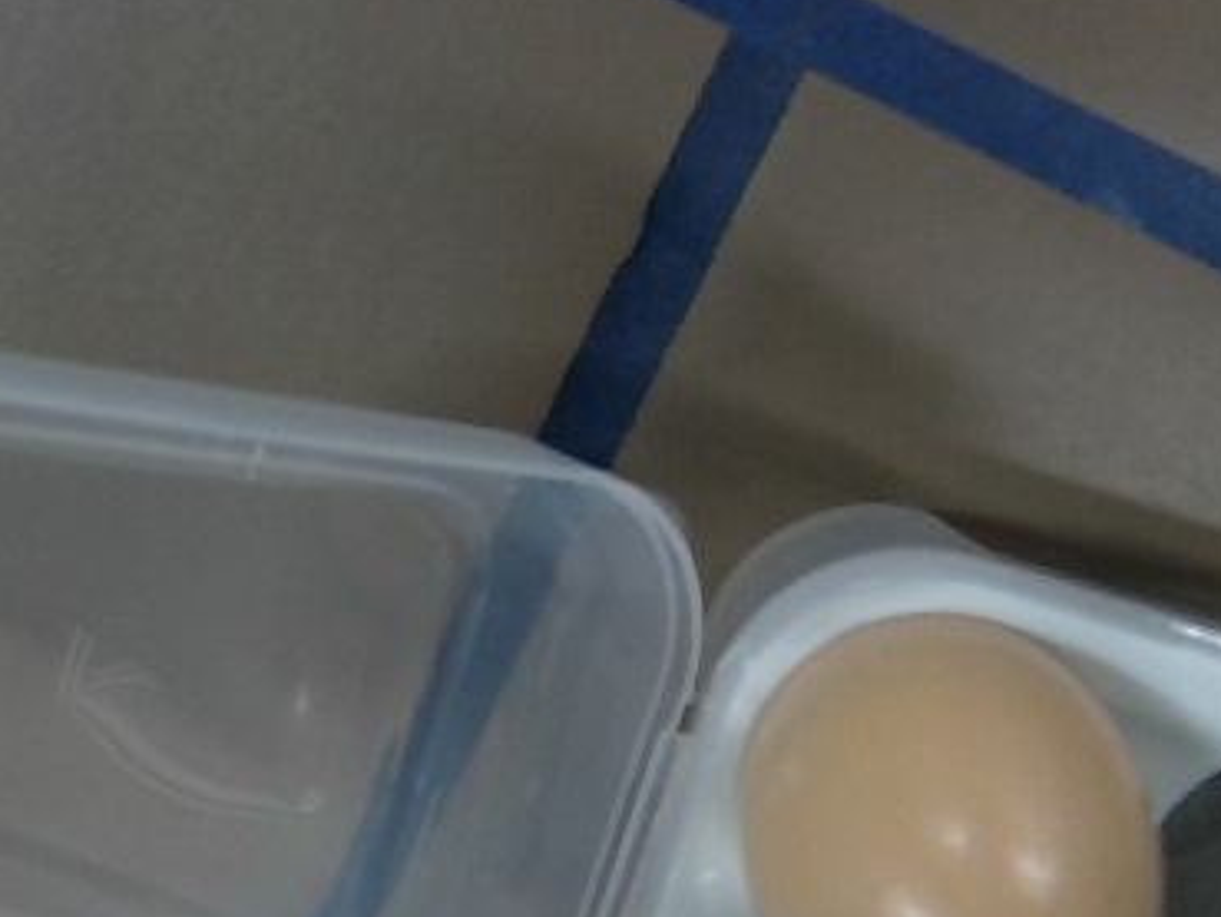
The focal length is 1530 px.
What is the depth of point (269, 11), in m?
0.183
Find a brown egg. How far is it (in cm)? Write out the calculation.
Pixel: (954, 855)
Endpoints: (763, 913), (1140, 787)
Size in the image = √((1140 - 763)² + (913 - 787)²) = 397 px
Physical size ≈ 3.9 cm
Depth = focal length × physical size / size in the image = 1530 × 3.9 / 397 = 15.0 cm
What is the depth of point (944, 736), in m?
0.145
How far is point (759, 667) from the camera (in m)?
0.162
